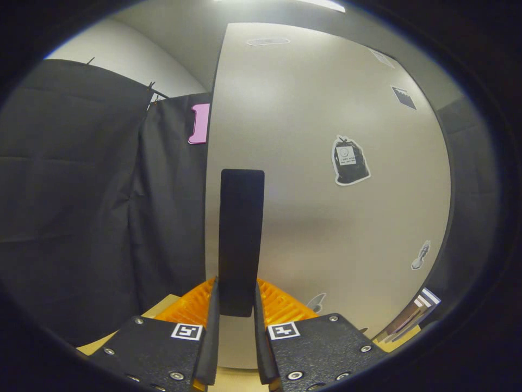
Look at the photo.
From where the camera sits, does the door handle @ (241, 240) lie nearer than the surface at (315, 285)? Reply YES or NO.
YES.
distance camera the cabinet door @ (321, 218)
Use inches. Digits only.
6.4
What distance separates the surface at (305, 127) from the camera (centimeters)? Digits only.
16.5
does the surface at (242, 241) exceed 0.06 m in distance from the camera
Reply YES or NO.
YES.
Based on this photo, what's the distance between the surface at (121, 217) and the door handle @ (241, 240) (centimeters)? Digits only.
102.7
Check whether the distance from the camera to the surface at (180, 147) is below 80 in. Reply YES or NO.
YES.
